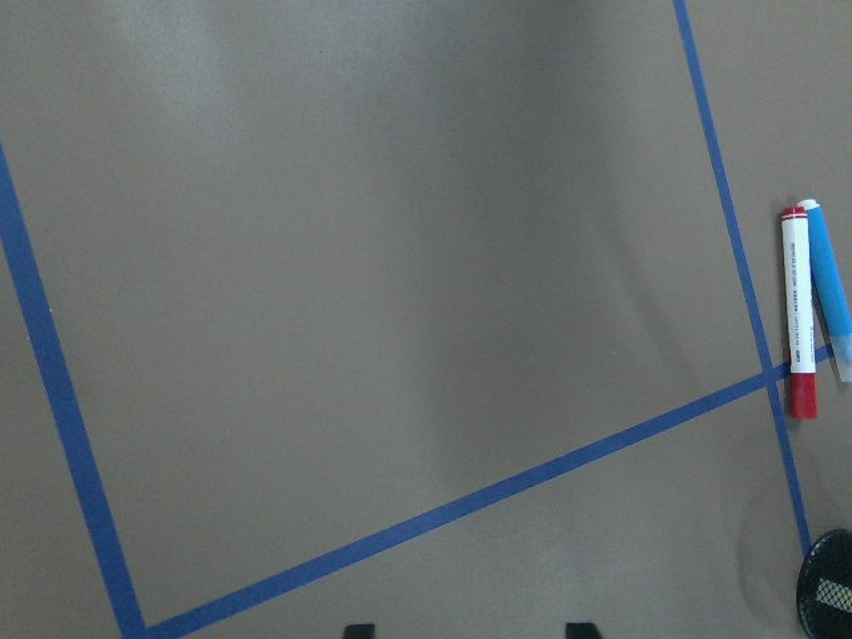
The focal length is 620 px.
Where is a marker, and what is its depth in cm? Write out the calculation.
Location: (794, 218)
Edge pixels: (794, 208), (805, 418)
Apparent size = √((805 - 794)² + (418 - 208)²) = 210 px
Real size ≈ 14.2 cm
Distance from the camera = focal length × real size / apparent size = 620 × 14.2 / 210 = 41.9 cm
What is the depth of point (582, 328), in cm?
36.1
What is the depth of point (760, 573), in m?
0.407
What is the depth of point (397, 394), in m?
0.317
